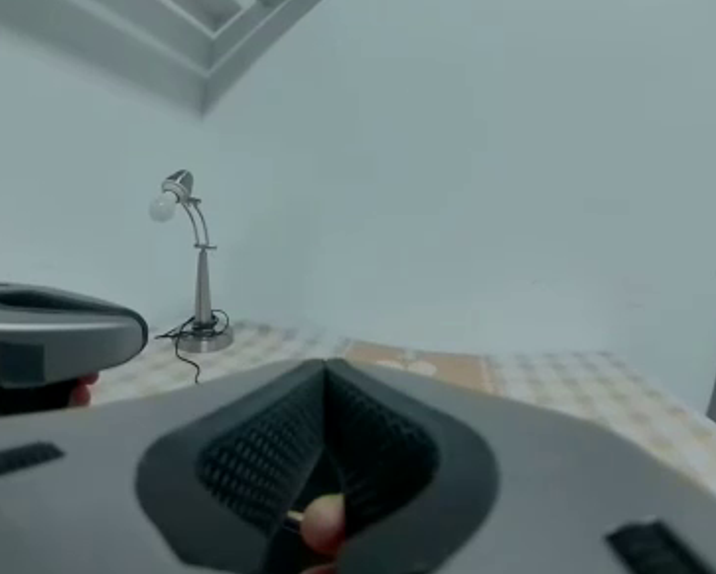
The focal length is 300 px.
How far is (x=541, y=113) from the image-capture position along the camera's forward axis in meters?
0.59

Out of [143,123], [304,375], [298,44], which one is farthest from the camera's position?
[298,44]

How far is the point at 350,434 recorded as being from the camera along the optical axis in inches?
3.91

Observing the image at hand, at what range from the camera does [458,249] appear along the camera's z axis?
70.0cm

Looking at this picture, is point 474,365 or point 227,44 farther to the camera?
point 227,44

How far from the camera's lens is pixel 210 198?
865 millimetres

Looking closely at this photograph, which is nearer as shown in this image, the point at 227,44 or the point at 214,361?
the point at 214,361

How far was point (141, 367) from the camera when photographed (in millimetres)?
524

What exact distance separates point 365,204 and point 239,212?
1.305 ft

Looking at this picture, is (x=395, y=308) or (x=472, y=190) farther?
(x=395, y=308)

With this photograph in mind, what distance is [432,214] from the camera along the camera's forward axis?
2.304 ft

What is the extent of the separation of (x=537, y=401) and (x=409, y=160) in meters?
0.58

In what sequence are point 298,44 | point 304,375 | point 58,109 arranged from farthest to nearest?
point 298,44, point 58,109, point 304,375

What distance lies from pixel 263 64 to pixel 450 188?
2.347 feet

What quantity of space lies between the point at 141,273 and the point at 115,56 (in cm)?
63.7

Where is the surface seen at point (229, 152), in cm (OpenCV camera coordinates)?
(-41.0, -41.7, 82.1)

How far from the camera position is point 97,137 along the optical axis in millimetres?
526

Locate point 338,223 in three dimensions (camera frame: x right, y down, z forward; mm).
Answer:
(-50, -164, 767)

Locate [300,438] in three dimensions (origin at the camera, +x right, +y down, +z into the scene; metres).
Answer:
(-0.018, 0.051, 0.096)

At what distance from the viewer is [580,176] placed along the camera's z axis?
23.53 inches

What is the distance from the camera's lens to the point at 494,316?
2.310ft

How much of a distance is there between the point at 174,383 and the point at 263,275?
16.47 inches

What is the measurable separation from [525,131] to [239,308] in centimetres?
93.2
